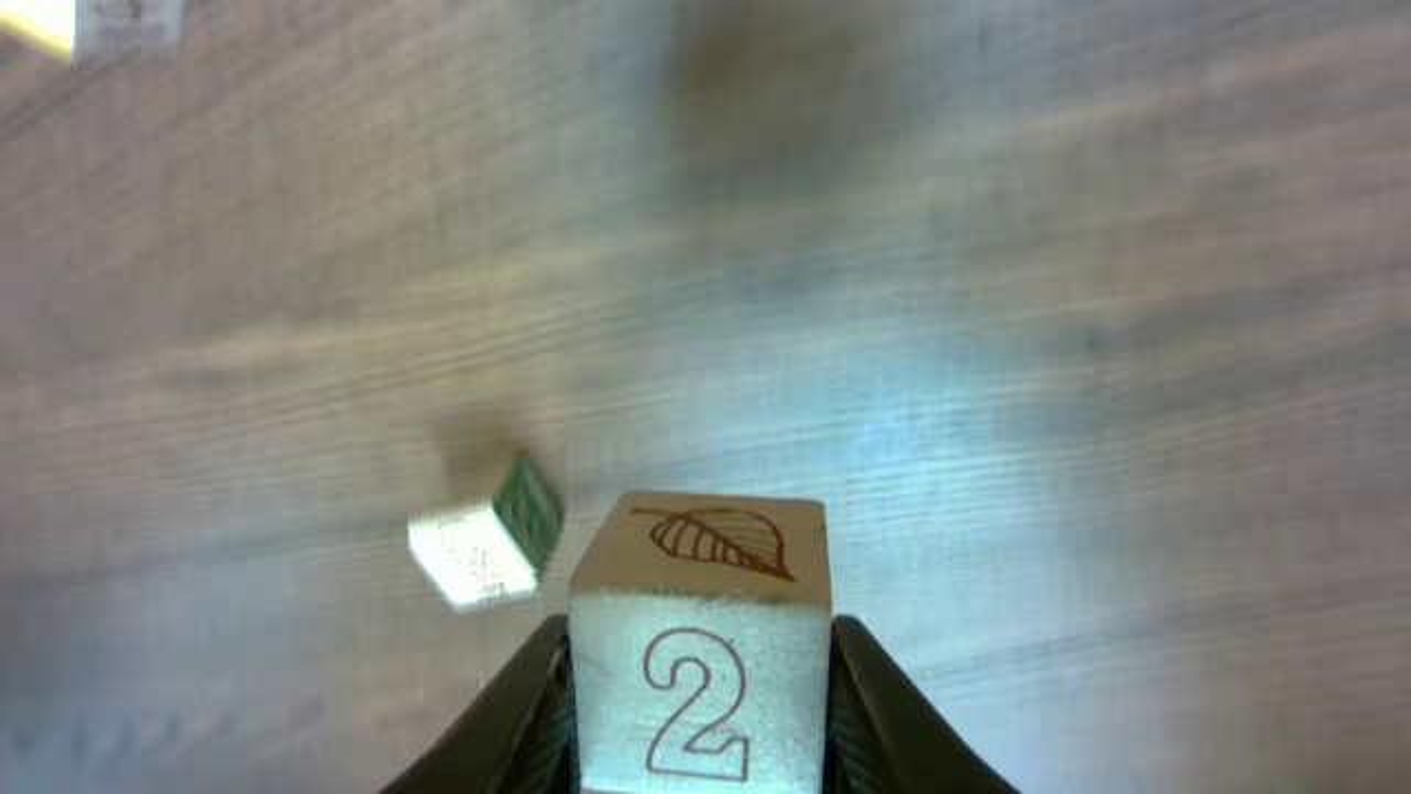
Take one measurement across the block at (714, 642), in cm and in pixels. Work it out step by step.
Real size ~ 2.8 cm
Opposite edges: (572, 642), (827, 642)
Size in pixels = 827 - 572 = 255 px
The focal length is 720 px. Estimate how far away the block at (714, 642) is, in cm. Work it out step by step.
Distance from the camera = focal length * real size / size in pixels = 720 * 2.8 / 255 = 7.9 cm
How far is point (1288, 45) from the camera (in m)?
0.145
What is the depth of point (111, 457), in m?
0.245
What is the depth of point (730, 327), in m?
0.193
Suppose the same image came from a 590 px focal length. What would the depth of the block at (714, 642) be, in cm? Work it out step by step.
Distance from the camera = focal length * real size / size in pixels = 590 * 2.8 / 255 = 6.5 cm
